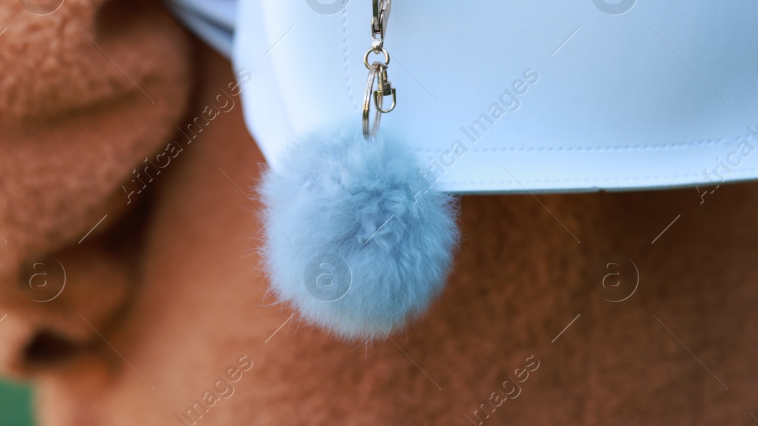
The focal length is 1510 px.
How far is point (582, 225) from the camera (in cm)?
66.3
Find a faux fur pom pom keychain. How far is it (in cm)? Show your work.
Location: (354, 233)
Endpoints: (306, 137), (403, 325)
Size in pixels = √((403 − 306)² + (325 − 137)²) = 212 px
Physical size ≈ 8.0 cm
Distance from the camera = focal length × physical size / size in pixels = 1510 × 8.0 / 212 = 57.0 cm
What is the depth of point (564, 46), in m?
0.59
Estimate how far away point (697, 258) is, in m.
0.68
